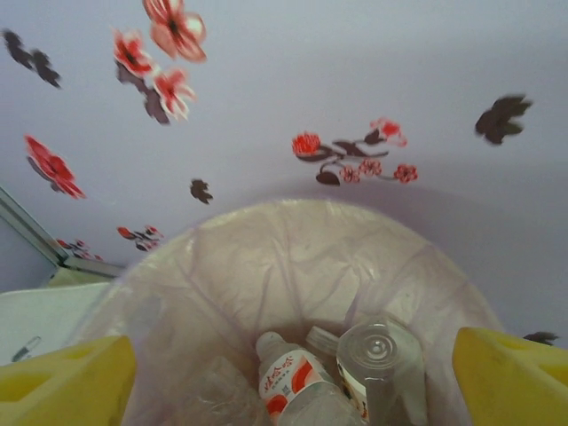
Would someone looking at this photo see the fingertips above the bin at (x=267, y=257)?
no
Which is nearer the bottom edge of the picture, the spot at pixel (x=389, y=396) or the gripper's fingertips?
the spot at pixel (x=389, y=396)
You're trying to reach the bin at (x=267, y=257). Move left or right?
left
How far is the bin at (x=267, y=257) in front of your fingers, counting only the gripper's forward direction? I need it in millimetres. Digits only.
204
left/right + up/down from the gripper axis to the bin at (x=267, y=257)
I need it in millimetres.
left: 19, down: 99
